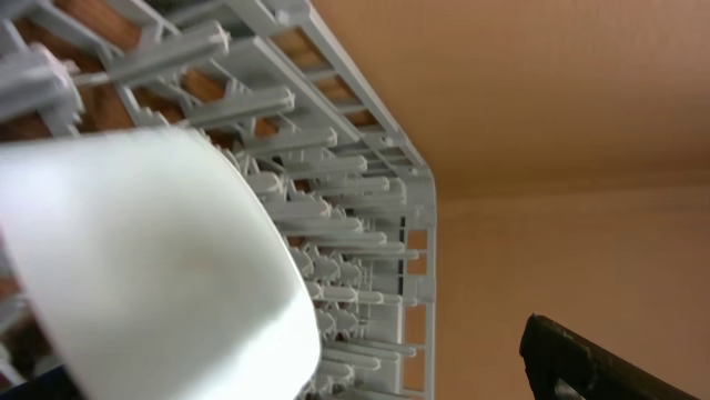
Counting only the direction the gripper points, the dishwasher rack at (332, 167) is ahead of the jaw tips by 0.215 m.
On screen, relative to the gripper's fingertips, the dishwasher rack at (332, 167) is higher.
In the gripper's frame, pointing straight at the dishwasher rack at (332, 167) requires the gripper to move down.
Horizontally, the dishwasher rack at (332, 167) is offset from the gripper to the left.
